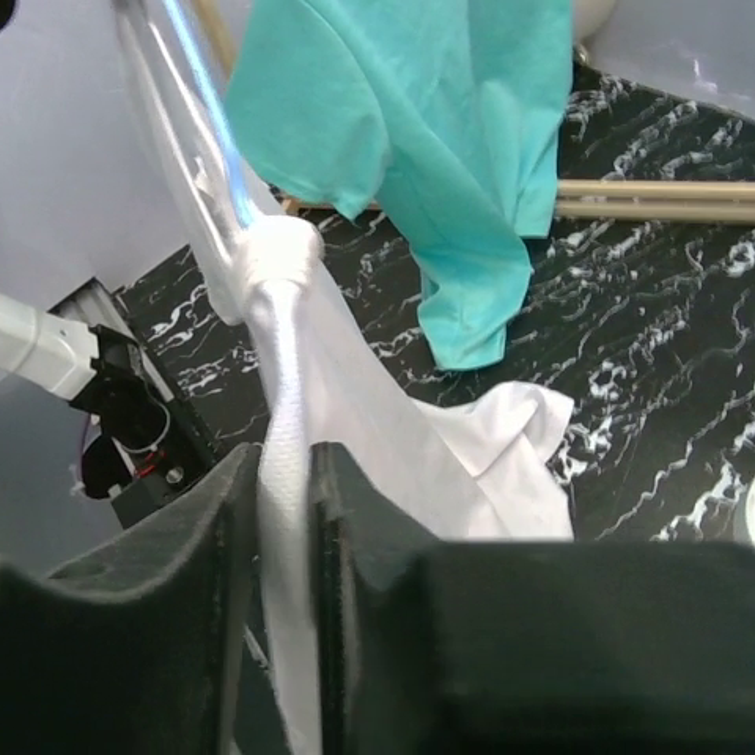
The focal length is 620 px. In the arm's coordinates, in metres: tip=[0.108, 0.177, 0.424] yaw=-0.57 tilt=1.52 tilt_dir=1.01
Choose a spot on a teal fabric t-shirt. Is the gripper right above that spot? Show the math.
Teal fabric t-shirt: at (423, 109)
Going straight down, the gripper lands at: (481, 710)
Offset right in the picture ≈ 0.052 m (measured parallel to the ground, though from here the point appears left of the landing spot)
Offset up in the picture ≈ 0.382 m
Picture right, in the arm's axes = (cos(yaw), sin(yaw)) = (cos(-0.57), sin(-0.57)) = (0.842, -0.540)
Picture up, in the arm's axes = (-sin(yaw), cos(yaw)) = (0.540, 0.842)
Move = offset right * picture right + offset up * picture up = 0.052 * (0.842, -0.540) + 0.382 * (0.540, 0.842) = (0.250, 0.294) m
Target = tip + move = (0.108, 0.177) + (0.250, 0.294) = (0.358, 0.471) m
Length of the move = sqrt(0.250^2 + 0.294^2) = 0.386 m
Lined up (within 0.02 m)? 0.386 >= 0.02, so no
